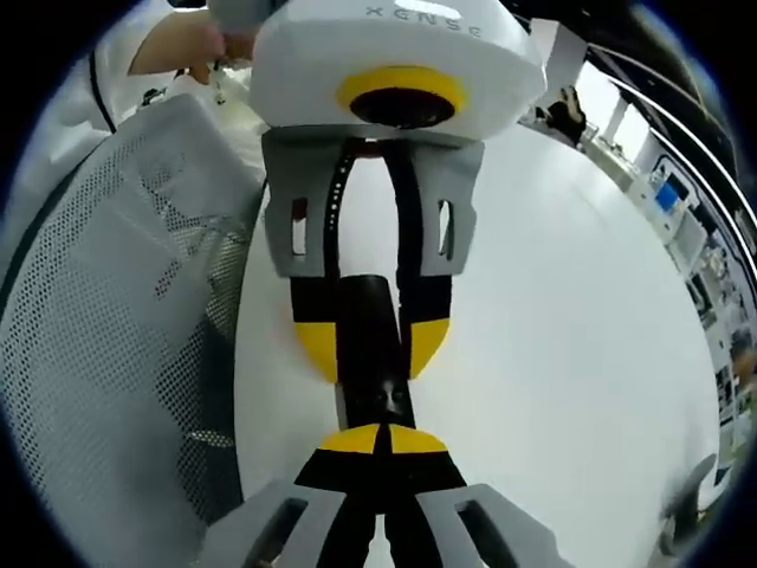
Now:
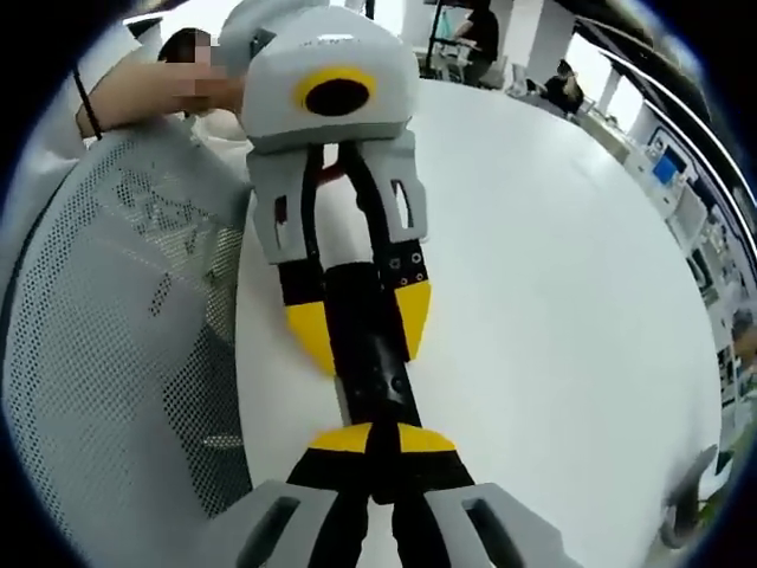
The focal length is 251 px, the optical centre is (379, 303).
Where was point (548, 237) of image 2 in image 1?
[551, 260]
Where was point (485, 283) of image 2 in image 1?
[489, 301]
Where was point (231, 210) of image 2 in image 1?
[242, 212]
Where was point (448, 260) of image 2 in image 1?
hidden
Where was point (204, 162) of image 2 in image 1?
[221, 161]
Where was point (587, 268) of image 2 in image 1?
[588, 292]
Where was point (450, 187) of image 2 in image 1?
hidden
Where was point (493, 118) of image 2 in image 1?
[503, 144]
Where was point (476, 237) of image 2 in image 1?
[481, 257]
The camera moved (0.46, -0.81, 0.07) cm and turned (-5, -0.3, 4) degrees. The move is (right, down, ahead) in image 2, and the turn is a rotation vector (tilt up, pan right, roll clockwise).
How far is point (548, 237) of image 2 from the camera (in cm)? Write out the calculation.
In image 1: (551, 260)
Lens distortion: too large to triangulate
Depth by eye ≈ 22.0 cm
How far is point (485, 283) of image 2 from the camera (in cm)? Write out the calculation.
In image 1: (489, 301)
Lens distortion: too large to triangulate
Depth by eye ≈ 18.7 cm
